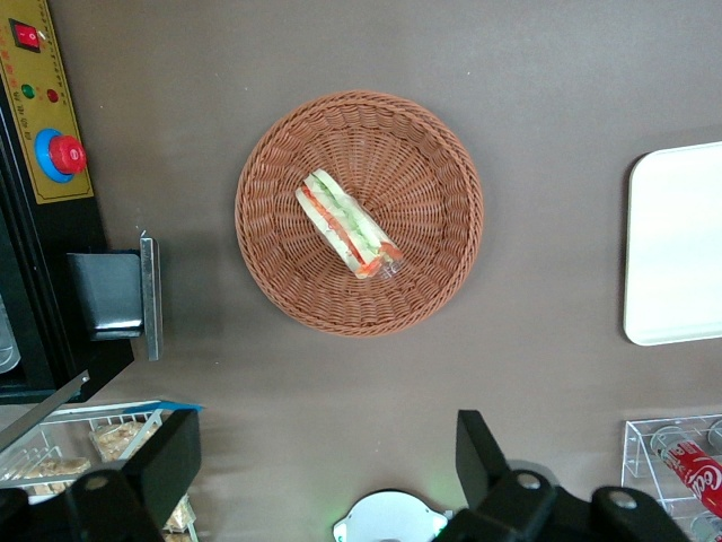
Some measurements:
Given the wrist camera frame, should the end effector be moved up or down to point directly at the sandwich near (346, 225)? -> up
What's the remaining forward stroke to the sandwich near (346, 225)? Answer in centimeters. -> 32.6
